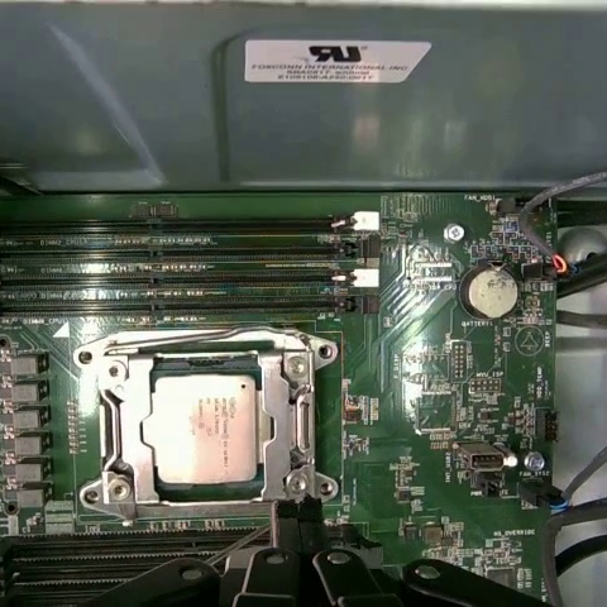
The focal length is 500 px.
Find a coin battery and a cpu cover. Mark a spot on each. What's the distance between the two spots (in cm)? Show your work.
Coin battery: at (487, 291), depth ≈ 19.6 cm
Cpu cover: at (123, 419), depth ≈ 19.2 cm
Offset in the image plane ≈ 15.0 cm
Depth offset = 19.6 - 19.2 = 0.4 cm
Distance = √(offset in the image plane² + depth offset²) = √(15.0² + 0.4²) = 15.0 cm
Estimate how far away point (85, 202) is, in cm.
19.1
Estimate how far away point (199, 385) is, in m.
0.190
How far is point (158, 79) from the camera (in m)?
0.093
